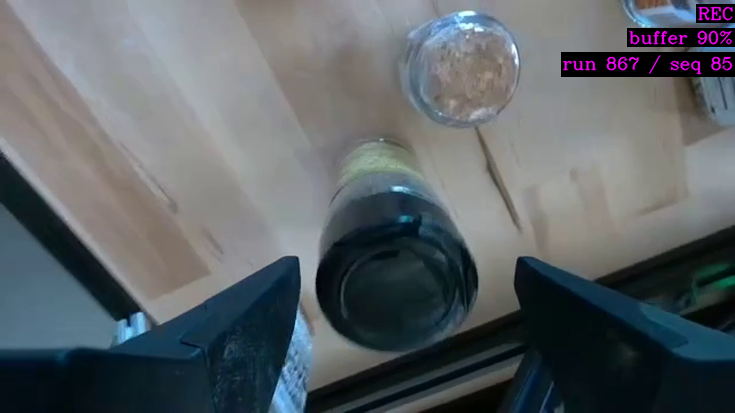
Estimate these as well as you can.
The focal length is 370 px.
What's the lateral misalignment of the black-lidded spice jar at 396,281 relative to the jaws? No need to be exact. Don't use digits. Left five millimetres
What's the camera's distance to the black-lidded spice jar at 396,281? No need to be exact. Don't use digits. Ninety-eight millimetres
